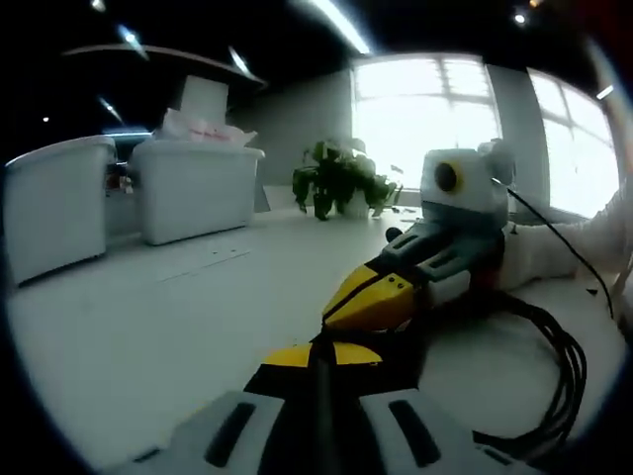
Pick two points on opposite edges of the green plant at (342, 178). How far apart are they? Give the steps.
Real size ≈ 35.0 cm
Opposite edges: (293, 182), (385, 175)
Apparent size = √((385 − 293)² + (182 − 175)²) = 92 px
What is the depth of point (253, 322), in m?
0.153
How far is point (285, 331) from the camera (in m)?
0.144
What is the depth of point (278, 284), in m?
0.226
